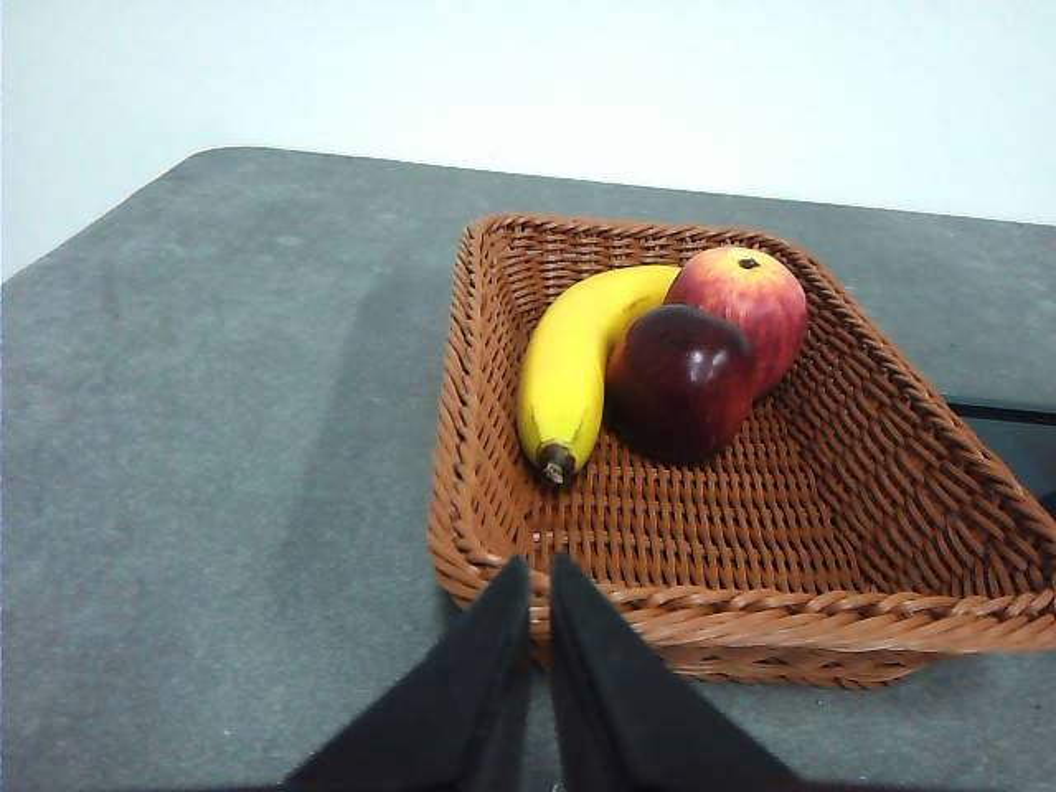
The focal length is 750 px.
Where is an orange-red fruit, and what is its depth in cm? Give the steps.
Position in the image: (743, 299)
Endpoints: (698, 253), (796, 357)
Size in the image = √((796 − 698)² + (357 − 253)²) = 143 px
Real size ≈ 6.8 cm
Depth = focal length × real size ÷ size in the image = 750 × 6.8 ÷ 143 = 35.7 cm
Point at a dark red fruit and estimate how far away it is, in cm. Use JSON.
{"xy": [680, 380], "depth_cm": 30.0}
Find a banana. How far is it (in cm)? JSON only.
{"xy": [576, 355], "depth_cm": 32.1}
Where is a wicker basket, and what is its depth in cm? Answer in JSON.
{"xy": [495, 411], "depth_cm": 29.3}
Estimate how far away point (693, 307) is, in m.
0.322
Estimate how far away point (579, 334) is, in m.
0.336
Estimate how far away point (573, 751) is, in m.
0.100
